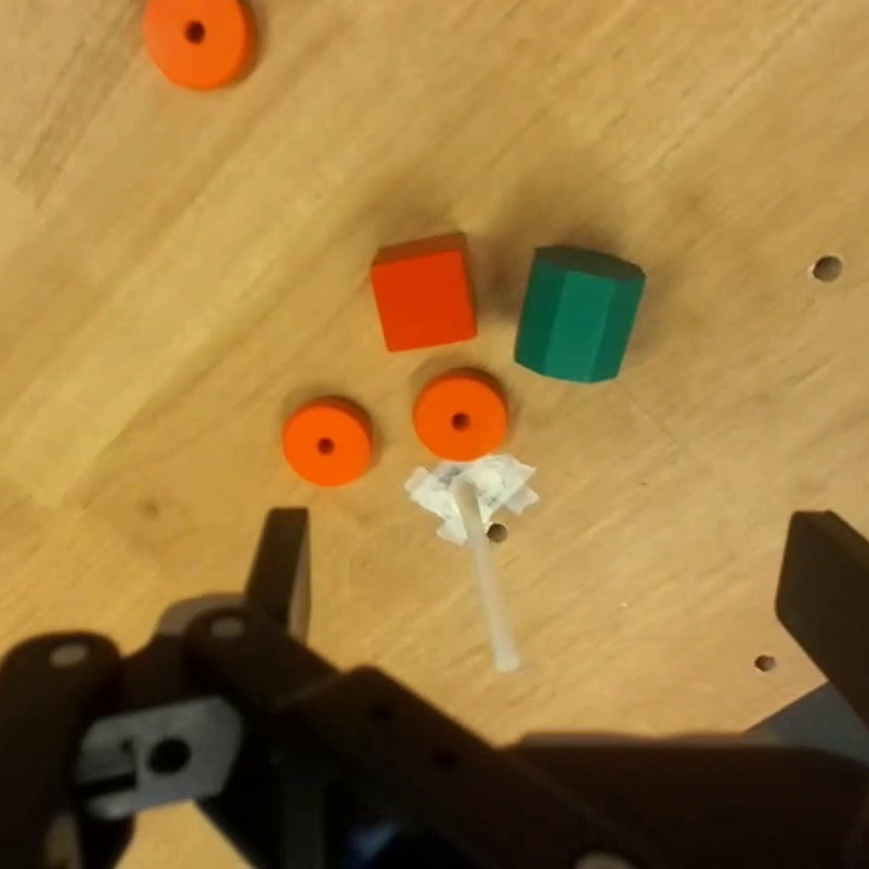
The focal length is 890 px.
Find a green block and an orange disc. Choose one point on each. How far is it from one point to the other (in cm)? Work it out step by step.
Green block: pixel (587, 285), depth ≈ 28.8 cm
Orange disc: pixel (200, 40), depth ≈ 30.0 cm
Offset across the image ≈ 15.3 cm
Depth offset = 30.0 − 28.8 = 1.2 cm
Straight-line distance = √(offset across the image² + depth offset²) = √(15.3² + 1.2²) = 15.3 cm
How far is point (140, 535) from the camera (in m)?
0.40
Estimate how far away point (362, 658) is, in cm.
41.2
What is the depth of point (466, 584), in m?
0.39
